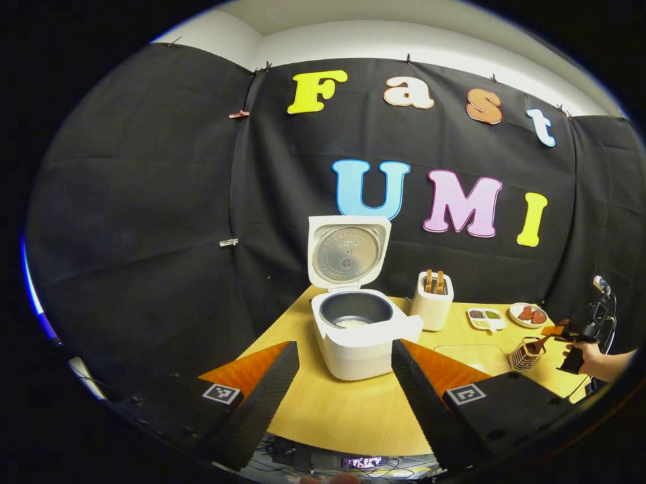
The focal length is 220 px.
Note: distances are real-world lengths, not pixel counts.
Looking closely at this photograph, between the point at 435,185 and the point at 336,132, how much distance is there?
511 millimetres

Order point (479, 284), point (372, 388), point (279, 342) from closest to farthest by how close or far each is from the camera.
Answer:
point (372, 388)
point (279, 342)
point (479, 284)

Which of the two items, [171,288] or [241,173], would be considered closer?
[171,288]

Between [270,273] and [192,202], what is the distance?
56.7 centimetres

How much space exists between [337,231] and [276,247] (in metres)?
0.55

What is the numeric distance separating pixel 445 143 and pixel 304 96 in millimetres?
706

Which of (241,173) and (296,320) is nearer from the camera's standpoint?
(296,320)

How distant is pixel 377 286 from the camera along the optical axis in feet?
3.22

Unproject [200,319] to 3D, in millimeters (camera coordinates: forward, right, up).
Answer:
(843, -593, -408)

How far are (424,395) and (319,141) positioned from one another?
101.4 centimetres

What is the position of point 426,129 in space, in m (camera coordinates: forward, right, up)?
(0.737, 0.433, 0.565)

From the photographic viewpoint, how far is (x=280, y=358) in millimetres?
113

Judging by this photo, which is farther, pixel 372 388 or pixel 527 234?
pixel 527 234

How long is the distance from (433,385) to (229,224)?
1.07m

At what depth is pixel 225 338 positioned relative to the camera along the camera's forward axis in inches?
38.65

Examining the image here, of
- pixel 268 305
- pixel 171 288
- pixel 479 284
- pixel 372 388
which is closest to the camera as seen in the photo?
pixel 372 388

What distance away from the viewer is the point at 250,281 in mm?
1093

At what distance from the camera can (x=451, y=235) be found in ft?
2.70

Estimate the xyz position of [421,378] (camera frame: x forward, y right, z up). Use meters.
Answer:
(0.080, 0.048, -0.079)

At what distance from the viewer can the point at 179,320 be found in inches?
28.88

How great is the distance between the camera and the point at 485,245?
0.78 m

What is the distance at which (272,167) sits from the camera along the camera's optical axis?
0.93 meters

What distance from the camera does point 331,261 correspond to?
0.63m
